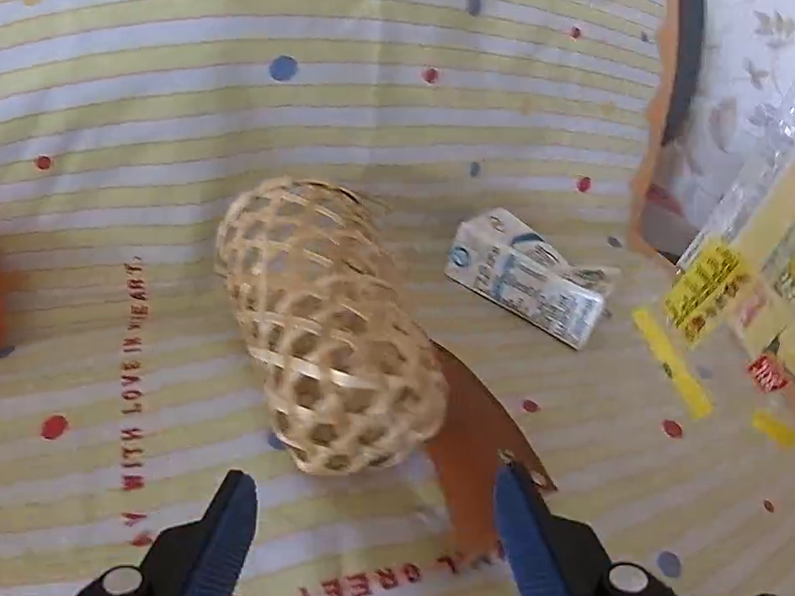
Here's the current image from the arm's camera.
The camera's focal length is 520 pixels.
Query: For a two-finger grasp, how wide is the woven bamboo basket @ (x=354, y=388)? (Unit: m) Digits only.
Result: 0.064
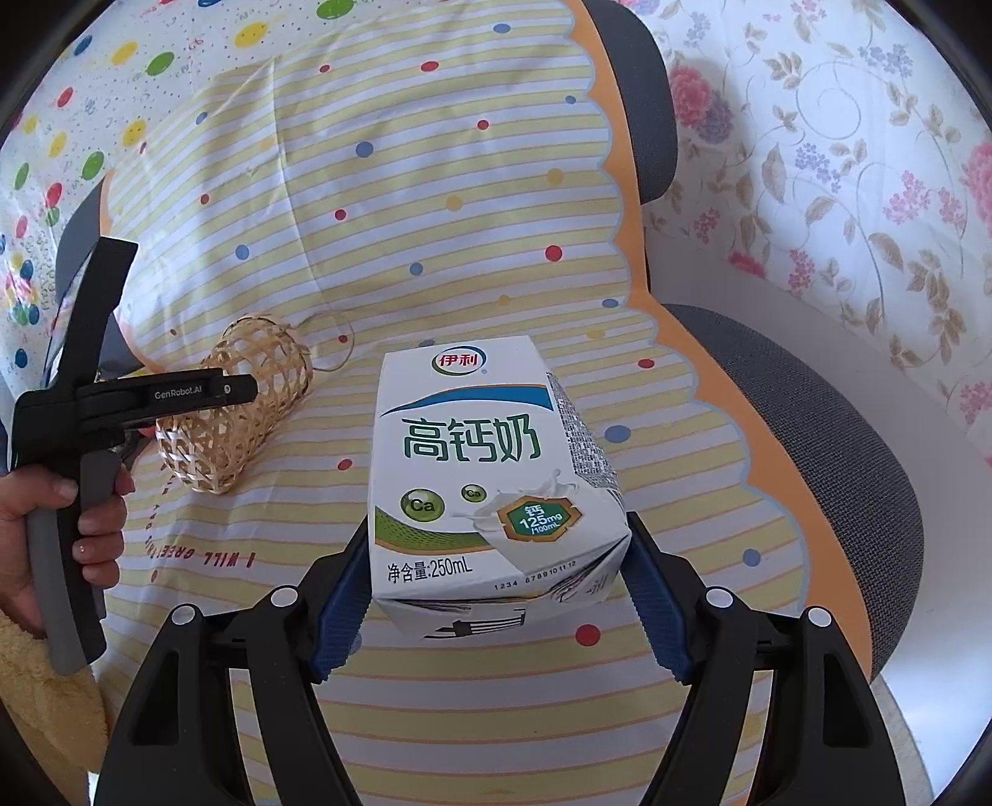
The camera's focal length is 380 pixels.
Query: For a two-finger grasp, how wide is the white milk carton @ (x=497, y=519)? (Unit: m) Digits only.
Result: 0.069
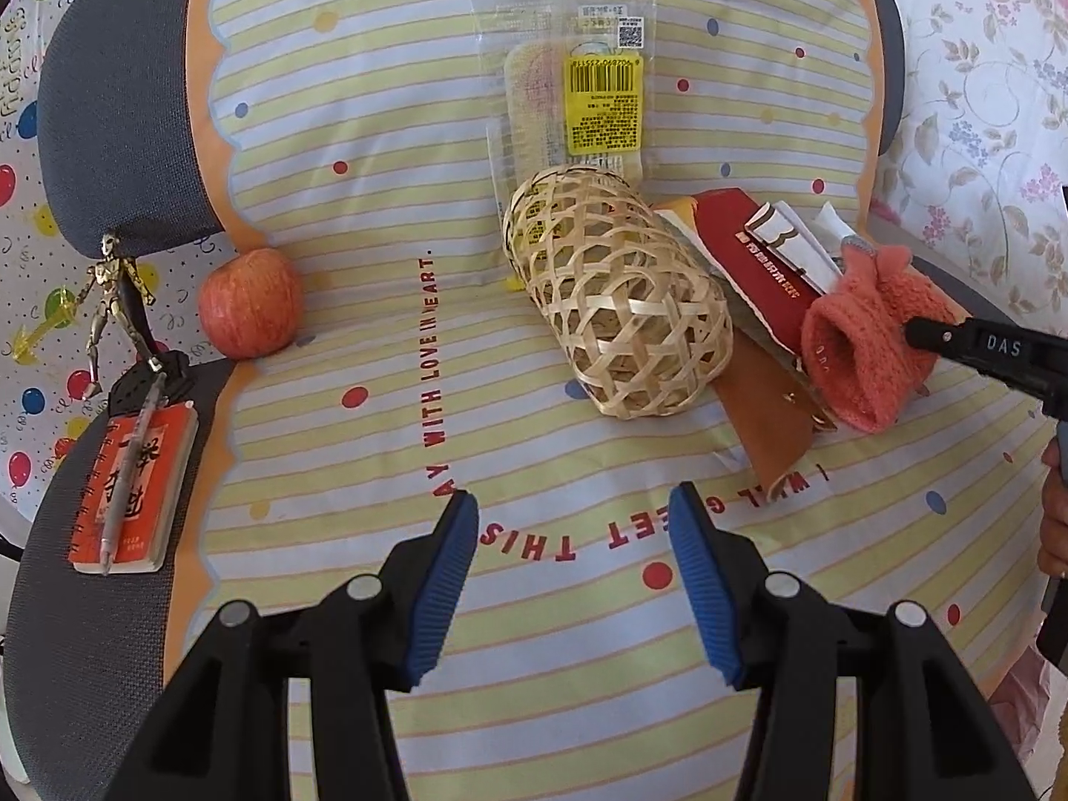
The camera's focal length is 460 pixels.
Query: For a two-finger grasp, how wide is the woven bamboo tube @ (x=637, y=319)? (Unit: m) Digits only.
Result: 0.065
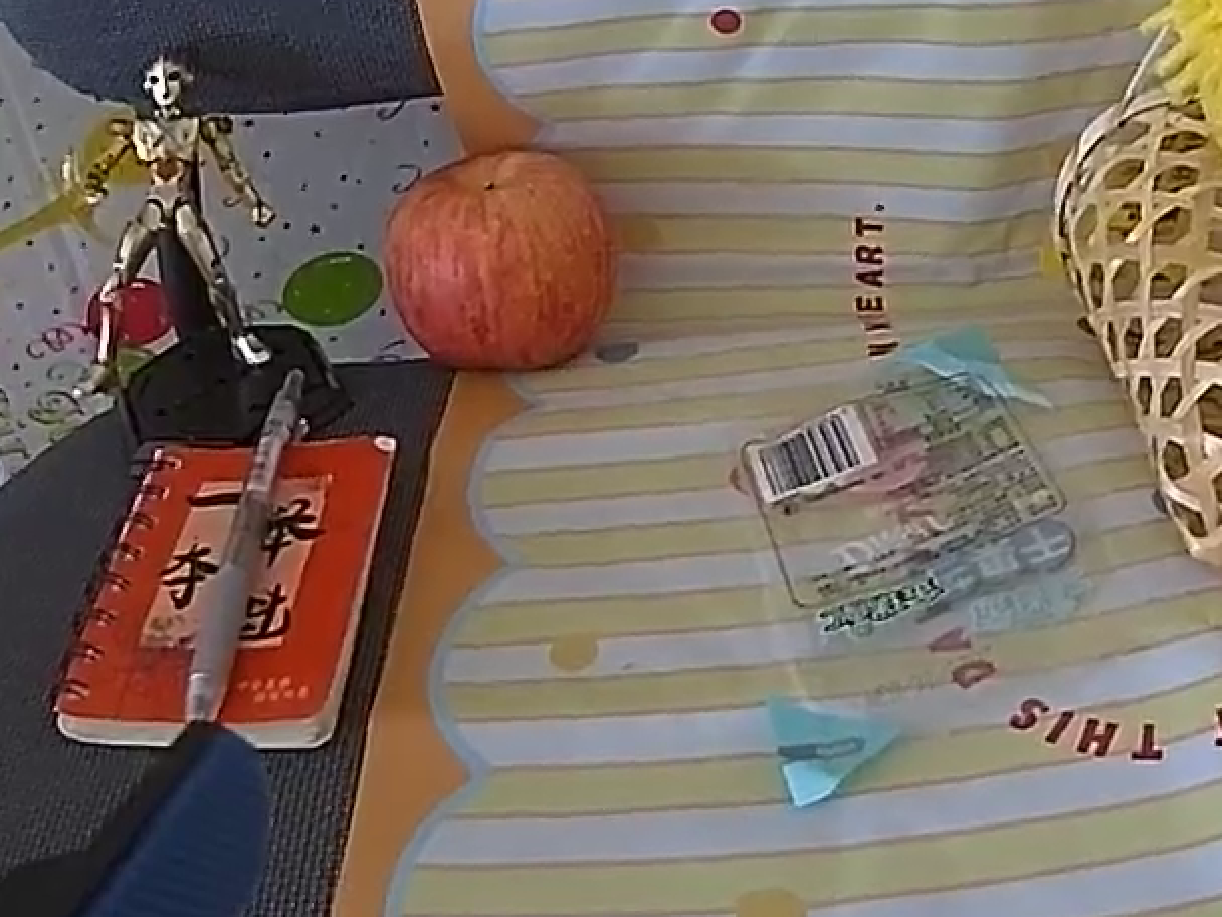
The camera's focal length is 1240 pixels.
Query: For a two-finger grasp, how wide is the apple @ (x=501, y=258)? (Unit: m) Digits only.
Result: 0.073
